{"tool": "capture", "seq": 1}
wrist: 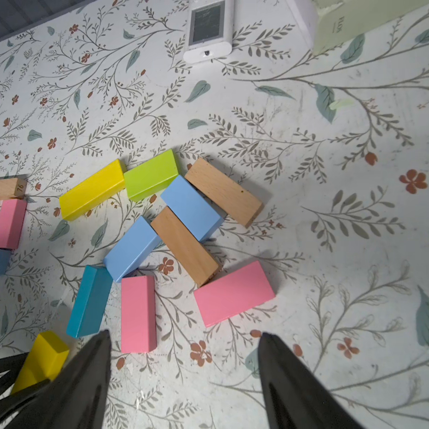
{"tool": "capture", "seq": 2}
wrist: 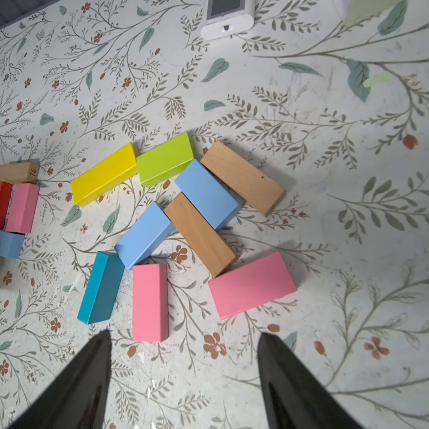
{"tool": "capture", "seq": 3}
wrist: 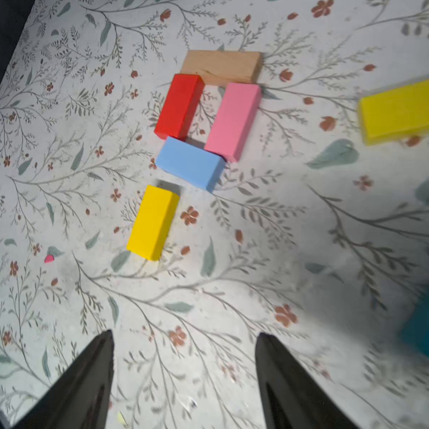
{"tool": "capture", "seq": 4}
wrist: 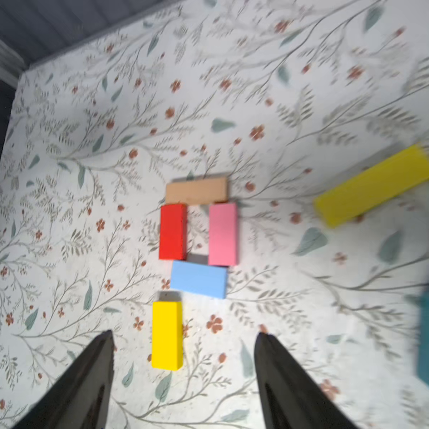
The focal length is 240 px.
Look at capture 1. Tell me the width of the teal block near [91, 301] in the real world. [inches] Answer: The estimated width of the teal block near [91, 301] is 1.2 in.
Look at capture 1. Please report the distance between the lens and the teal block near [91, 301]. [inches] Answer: The photo places the teal block near [91, 301] at a depth of 9.0 in.
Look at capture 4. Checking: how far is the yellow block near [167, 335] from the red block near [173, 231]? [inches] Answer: The distance of the yellow block near [167, 335] from the red block near [173, 231] is about 4.0 in.
